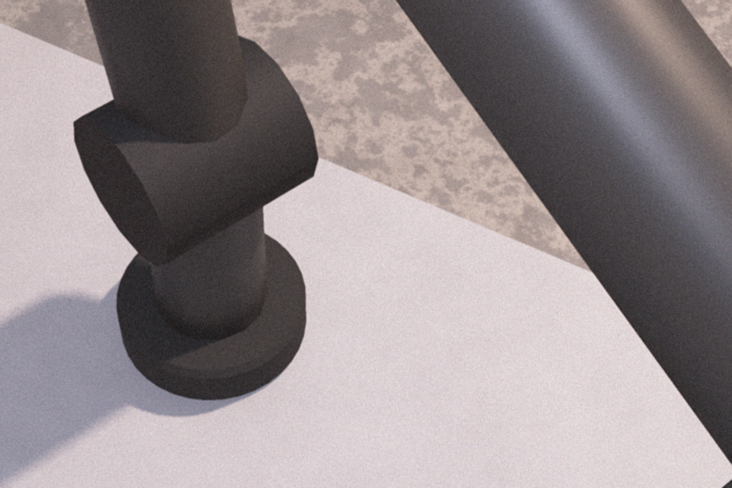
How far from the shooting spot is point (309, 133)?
2.447 feet

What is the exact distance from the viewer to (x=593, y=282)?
0.936 metres

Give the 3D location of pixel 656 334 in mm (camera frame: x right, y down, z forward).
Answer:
(87, 27, 408)

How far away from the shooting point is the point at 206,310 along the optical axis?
0.831 metres

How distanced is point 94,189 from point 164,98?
11.1 centimetres

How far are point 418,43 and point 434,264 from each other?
123.2cm

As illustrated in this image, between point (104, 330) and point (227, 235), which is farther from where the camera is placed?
point (104, 330)

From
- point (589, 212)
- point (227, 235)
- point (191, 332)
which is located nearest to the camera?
point (589, 212)

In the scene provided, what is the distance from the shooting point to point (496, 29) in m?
0.404

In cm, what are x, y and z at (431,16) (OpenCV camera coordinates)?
(2.0, -7.0, 41.9)

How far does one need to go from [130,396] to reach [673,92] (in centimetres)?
55.3

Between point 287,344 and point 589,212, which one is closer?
point 589,212

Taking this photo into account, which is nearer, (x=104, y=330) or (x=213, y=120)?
(x=213, y=120)

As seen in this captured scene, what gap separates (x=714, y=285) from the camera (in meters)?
0.389

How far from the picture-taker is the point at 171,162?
70.8cm

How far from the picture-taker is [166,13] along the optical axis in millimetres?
658

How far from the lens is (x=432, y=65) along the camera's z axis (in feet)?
6.890

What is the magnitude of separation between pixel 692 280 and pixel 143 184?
1.228ft

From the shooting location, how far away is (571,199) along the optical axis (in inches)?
16.09

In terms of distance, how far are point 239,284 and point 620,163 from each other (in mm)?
453

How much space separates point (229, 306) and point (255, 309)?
0.030 m

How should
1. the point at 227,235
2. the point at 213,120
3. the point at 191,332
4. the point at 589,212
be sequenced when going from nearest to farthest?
the point at 589,212 → the point at 213,120 → the point at 227,235 → the point at 191,332

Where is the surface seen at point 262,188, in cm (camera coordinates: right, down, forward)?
(-5.6, -3.0, 74.4)
